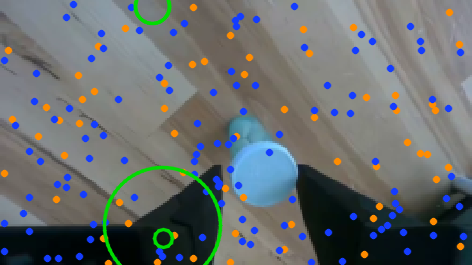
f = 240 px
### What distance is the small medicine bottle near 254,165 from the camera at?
about 8.9 cm

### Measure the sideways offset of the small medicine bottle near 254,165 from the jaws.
0.5 cm to the left

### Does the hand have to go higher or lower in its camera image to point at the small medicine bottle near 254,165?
up

